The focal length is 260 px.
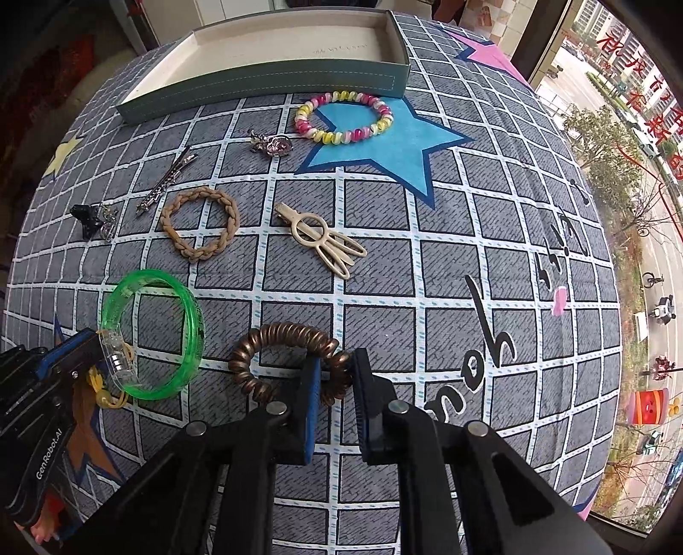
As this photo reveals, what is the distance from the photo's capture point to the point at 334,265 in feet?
0.460

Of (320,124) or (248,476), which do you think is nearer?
(248,476)

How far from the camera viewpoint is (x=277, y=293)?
13.6 centimetres

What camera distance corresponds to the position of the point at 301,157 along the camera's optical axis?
0.158m

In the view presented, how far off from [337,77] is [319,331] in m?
0.193

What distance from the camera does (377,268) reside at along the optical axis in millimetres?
140

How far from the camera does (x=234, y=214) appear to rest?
5.58 inches

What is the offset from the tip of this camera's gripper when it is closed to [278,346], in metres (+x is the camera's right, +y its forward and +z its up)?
(-0.030, 0.002, 0.009)

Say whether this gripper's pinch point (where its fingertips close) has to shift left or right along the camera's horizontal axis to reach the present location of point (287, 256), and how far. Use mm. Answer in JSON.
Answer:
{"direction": "left", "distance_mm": 27}

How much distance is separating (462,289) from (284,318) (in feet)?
0.327

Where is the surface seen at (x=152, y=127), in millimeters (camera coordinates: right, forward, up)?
(-182, 177, 164)

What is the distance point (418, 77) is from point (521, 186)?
14.7 centimetres

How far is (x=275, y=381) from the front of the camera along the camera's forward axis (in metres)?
0.127

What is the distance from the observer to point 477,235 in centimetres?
14.3

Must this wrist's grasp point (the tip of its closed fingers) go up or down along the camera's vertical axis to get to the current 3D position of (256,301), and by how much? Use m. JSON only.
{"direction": "up", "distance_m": 0.031}

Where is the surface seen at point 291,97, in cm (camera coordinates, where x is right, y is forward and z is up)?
(-3.6, 17.6, 16.5)

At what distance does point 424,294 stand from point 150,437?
0.189 meters

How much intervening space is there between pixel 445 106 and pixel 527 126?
0.337ft

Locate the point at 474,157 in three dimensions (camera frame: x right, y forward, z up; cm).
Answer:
(10.6, 15.9, 10.1)

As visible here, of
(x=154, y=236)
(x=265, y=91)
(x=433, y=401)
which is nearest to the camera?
(x=433, y=401)

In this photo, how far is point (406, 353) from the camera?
0.130 metres

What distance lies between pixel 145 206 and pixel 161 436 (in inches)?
6.21

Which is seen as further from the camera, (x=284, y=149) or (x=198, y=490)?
(x=284, y=149)

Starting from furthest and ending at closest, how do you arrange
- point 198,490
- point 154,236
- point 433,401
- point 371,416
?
point 154,236, point 433,401, point 371,416, point 198,490

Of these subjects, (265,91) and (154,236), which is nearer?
(154,236)

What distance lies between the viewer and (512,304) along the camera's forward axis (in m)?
0.134

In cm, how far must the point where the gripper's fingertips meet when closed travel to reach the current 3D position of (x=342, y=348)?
0.9
